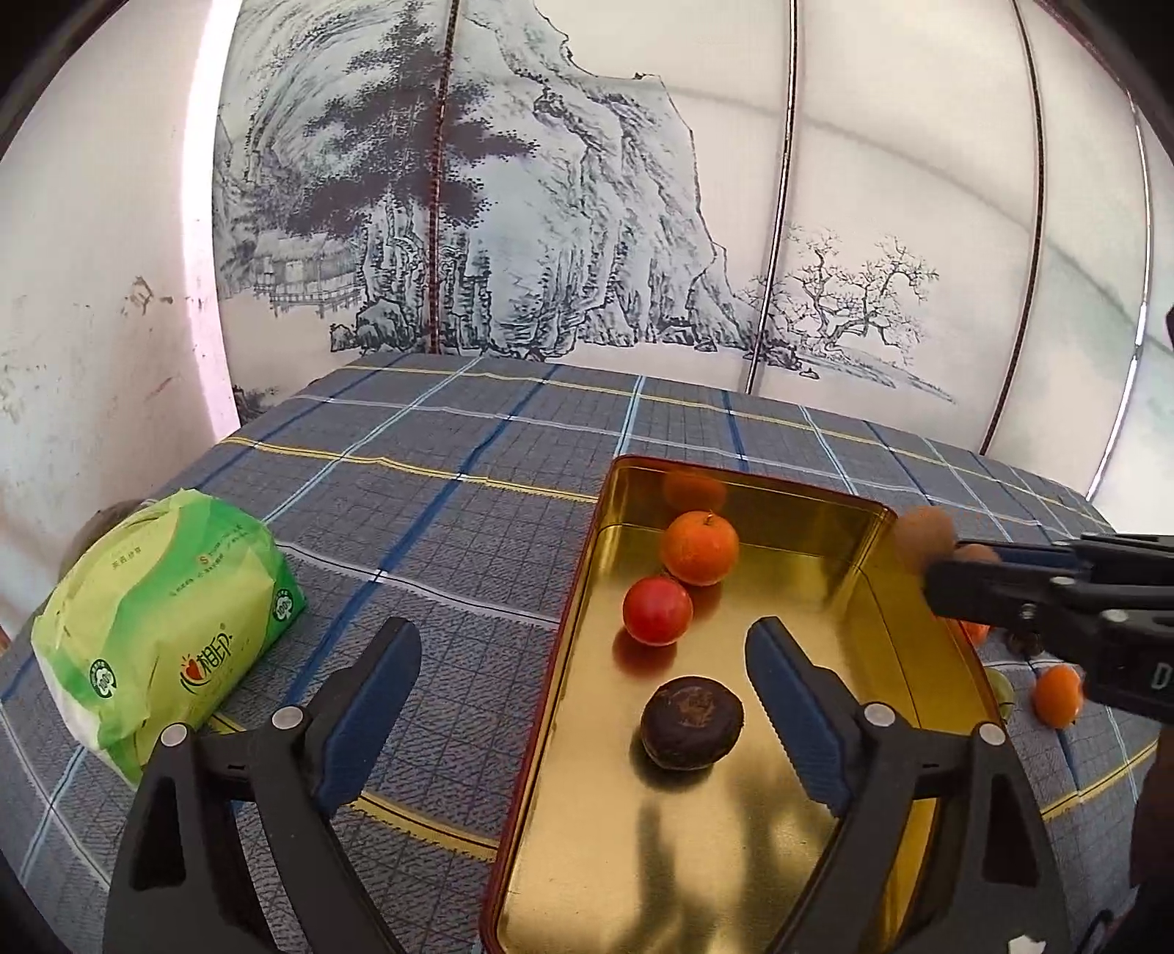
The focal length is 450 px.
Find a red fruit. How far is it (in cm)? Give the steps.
Position in the image: (657, 611)
Edges: (639, 642), (674, 580)
Size in pixels = √((674 - 639)² + (642 - 580)²) = 71 px
Real size ≈ 3.1 cm
Distance from the camera = focal length × real size / size in pixels = 450 × 3.1 / 71 = 19.6 cm
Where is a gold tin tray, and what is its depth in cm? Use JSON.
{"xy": [910, 632], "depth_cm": 18.3}
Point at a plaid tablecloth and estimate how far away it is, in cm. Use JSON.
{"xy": [456, 529], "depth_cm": 25.8}
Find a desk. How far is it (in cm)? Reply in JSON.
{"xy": [456, 470], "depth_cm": 31.4}
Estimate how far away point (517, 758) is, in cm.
14.6
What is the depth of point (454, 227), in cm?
54.6
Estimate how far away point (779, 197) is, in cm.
49.2
